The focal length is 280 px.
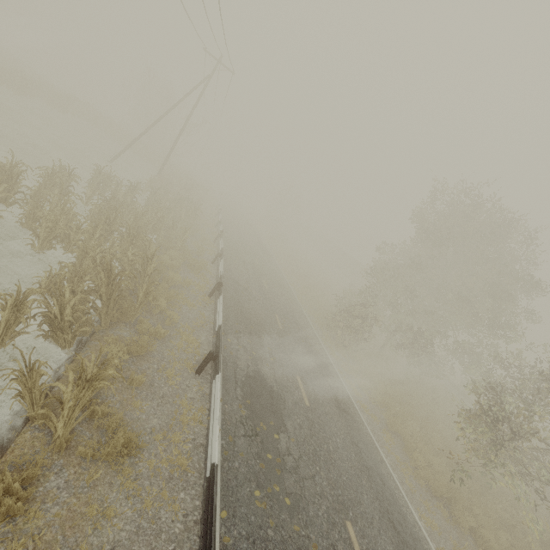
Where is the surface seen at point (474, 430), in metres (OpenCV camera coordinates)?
(7.79, 6.08, 10.72)

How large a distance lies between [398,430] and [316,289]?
18836 mm

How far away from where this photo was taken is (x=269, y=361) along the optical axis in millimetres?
11047

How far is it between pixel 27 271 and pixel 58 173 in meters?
5.46

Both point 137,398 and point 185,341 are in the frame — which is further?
point 185,341

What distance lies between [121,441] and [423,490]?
11.5m

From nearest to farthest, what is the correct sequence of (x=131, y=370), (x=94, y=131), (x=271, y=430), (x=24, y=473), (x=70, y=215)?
1. (x=24, y=473)
2. (x=131, y=370)
3. (x=271, y=430)
4. (x=70, y=215)
5. (x=94, y=131)

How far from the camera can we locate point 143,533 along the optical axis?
14.7ft

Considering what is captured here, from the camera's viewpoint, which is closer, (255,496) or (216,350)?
(255,496)

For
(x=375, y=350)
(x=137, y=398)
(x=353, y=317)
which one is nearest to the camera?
(x=137, y=398)

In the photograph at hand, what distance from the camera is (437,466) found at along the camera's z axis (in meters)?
12.5

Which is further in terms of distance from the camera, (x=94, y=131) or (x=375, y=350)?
(x=94, y=131)

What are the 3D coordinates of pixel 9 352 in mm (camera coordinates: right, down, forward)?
(-5909, 1728, 6109)

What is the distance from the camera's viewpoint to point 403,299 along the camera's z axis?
21625mm

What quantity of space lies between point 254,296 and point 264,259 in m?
11.3

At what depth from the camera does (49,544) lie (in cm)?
378

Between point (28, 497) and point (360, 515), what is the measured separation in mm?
7334

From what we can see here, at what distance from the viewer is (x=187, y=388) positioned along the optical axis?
762cm

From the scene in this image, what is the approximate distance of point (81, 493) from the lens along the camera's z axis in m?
4.42

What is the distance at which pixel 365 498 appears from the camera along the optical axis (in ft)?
25.8
